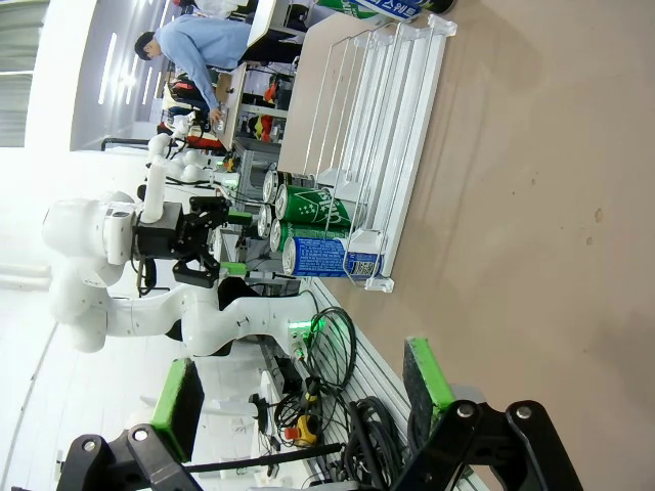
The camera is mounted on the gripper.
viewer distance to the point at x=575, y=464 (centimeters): 22.9
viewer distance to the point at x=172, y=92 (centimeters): 355.6
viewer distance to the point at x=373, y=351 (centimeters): 82.3
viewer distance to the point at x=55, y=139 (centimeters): 310.7
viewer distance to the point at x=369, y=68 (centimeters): 60.1
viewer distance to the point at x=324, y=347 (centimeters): 104.7
